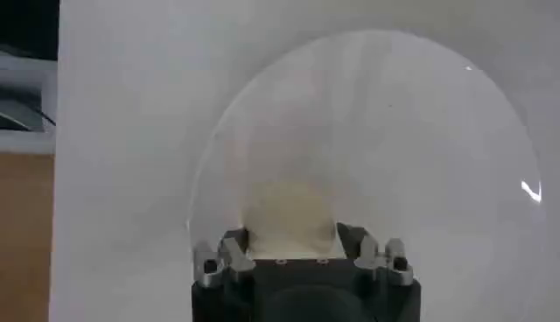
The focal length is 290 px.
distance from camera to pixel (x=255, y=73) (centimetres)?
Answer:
23.4 cm.
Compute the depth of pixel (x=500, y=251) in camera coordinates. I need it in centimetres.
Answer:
26.3 cm.
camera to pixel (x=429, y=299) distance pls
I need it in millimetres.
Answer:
255 mm.
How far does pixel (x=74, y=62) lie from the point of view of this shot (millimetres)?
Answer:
214 mm.
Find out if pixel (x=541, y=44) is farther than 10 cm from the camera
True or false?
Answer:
True.
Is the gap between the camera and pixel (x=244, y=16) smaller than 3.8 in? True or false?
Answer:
False.
